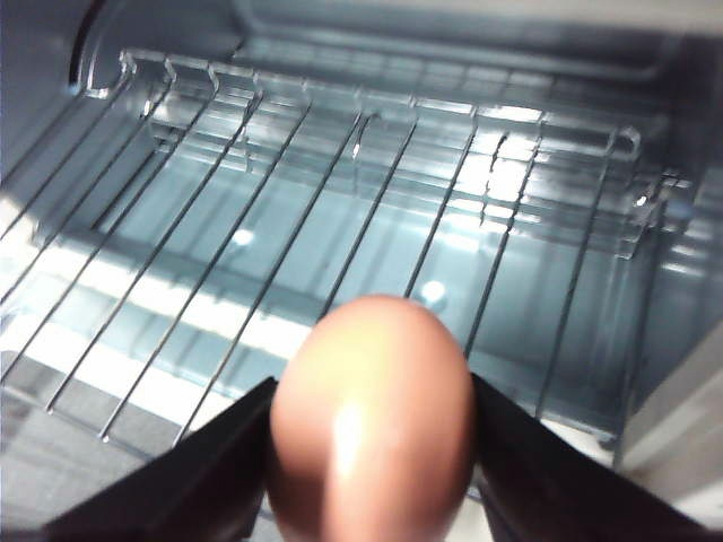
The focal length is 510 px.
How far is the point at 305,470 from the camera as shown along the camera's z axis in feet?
0.28

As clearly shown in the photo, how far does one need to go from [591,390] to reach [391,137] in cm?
14.7

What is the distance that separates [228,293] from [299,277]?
4.2 cm

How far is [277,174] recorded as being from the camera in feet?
0.92

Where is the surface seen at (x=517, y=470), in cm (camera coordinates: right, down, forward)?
(2.5, 3.4, 8.6)

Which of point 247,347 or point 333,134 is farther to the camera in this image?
point 333,134

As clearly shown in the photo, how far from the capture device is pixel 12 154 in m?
0.23

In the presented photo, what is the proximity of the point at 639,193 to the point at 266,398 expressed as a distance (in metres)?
0.18

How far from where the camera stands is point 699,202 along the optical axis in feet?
0.61

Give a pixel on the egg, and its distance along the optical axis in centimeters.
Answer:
(369, 417), 8.6 centimeters

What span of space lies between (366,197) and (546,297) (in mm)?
102

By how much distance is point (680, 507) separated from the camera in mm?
139

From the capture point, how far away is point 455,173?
0.24m

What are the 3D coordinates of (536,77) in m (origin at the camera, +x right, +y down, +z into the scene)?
(0.083, -0.097, 0.257)

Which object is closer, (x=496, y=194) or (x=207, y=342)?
(x=207, y=342)

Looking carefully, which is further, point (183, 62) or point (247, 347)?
point (183, 62)

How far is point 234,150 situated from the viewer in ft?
0.93

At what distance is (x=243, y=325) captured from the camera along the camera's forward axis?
0.651 feet
